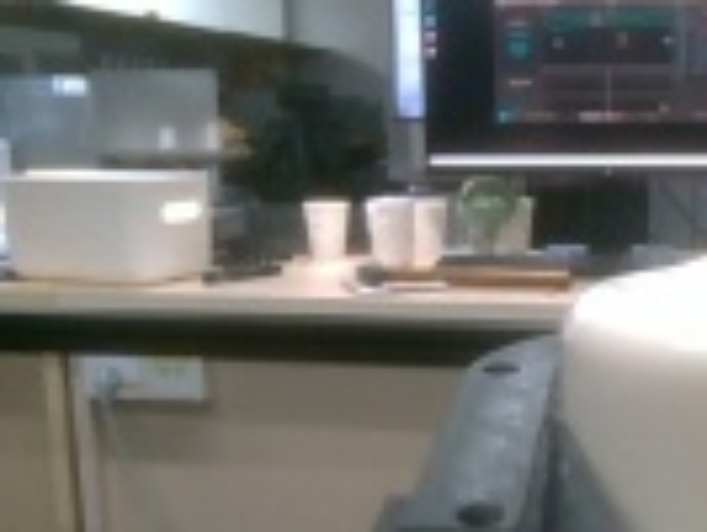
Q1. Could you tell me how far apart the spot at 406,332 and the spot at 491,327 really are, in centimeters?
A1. 7.9

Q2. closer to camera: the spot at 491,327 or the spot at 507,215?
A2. spot at 491,327

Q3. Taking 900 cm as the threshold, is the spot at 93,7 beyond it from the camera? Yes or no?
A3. no

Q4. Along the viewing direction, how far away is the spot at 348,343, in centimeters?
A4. 110.2

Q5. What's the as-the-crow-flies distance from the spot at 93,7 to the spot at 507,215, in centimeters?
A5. 350.7

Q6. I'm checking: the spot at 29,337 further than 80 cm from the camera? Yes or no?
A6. yes

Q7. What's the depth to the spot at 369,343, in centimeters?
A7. 109.6

